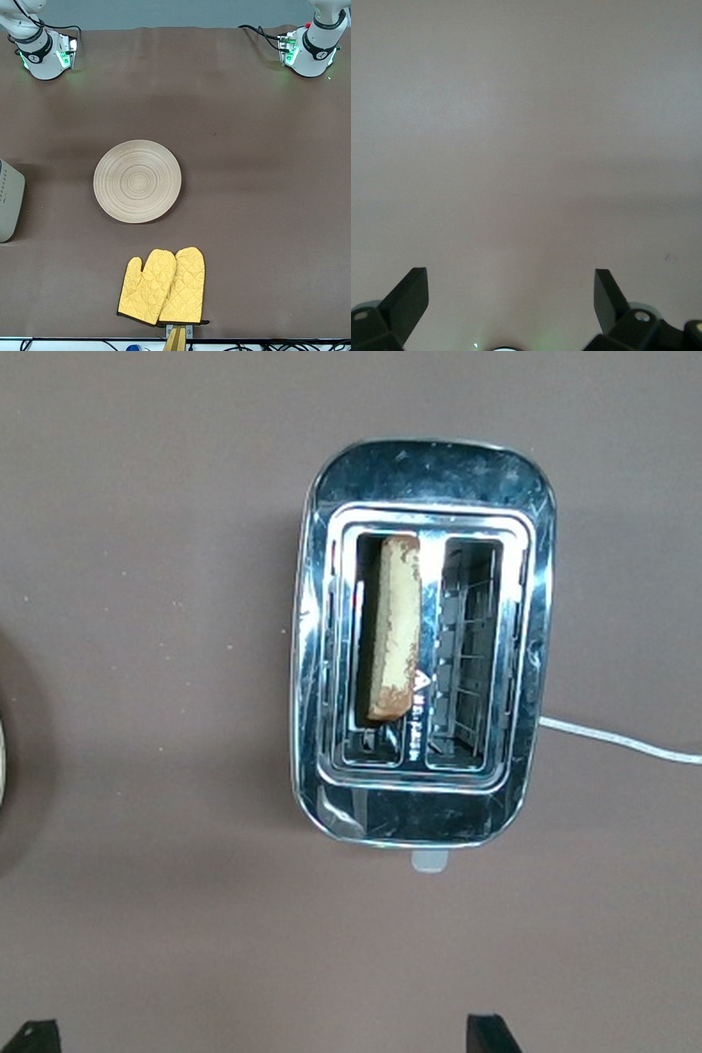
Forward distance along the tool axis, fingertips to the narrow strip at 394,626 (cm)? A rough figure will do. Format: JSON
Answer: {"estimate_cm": 22}
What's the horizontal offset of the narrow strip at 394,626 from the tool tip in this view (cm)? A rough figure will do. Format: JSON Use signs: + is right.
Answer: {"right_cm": 6}
